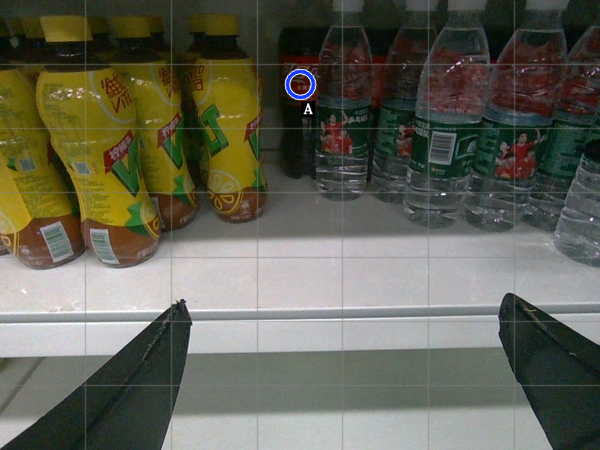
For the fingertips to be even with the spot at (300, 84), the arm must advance 41.1 centimeters.
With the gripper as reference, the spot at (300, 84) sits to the left.
